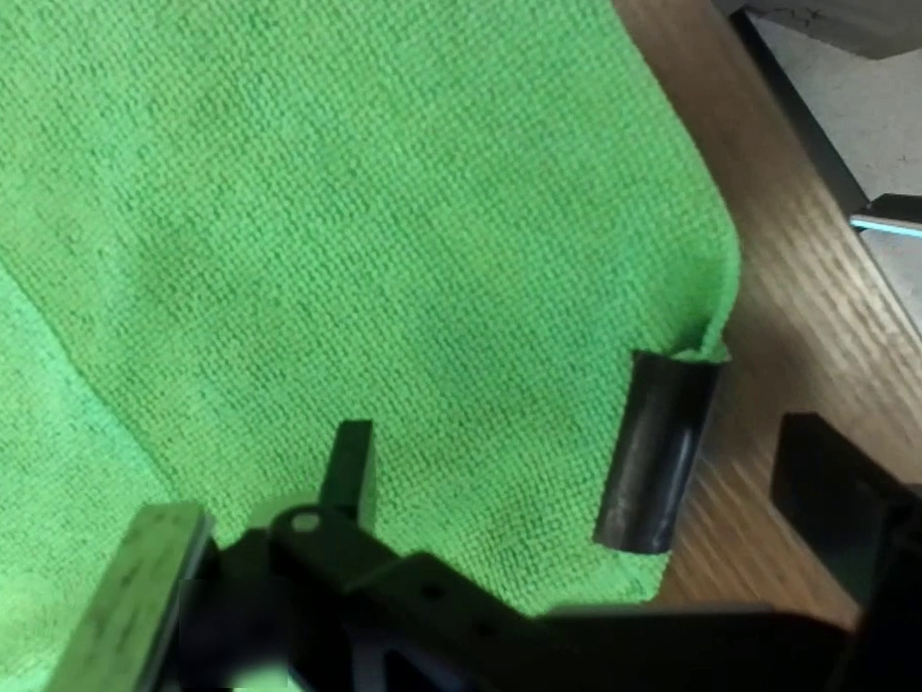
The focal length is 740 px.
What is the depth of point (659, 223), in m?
0.158
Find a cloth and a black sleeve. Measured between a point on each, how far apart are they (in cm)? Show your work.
Cloth: pixel (314, 252), depth ≈ 17.4 cm
Black sleeve: pixel (661, 452), depth ≈ 16.1 cm
Gap across the image ≈ 9.1 cm
Depth gap = 17.4 - 16.1 = 1.3 cm
Distance = sqrt(gap across the image^2 + depth gap^2) = sqrt(9.1^2 + 1.3^2) = 9.2 cm
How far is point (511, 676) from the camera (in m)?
0.075
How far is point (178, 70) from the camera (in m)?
0.167
